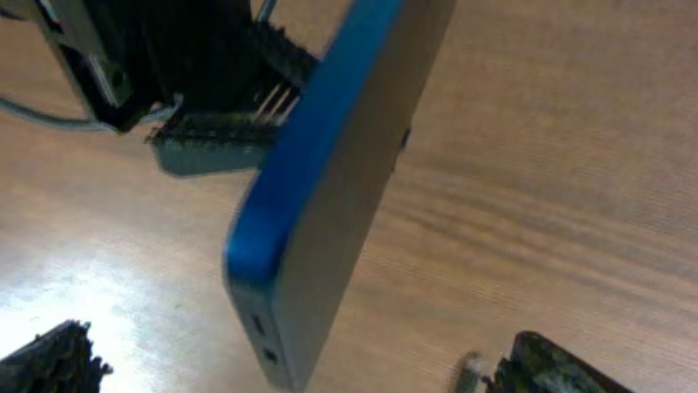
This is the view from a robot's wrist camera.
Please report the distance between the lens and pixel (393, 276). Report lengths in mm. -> 342 mm
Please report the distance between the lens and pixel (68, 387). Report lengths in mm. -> 85 mm
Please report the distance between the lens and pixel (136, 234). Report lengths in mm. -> 394 mm
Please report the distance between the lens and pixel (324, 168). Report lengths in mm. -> 73 mm
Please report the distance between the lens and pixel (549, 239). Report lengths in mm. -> 318 mm
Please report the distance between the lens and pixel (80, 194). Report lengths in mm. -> 409 mm
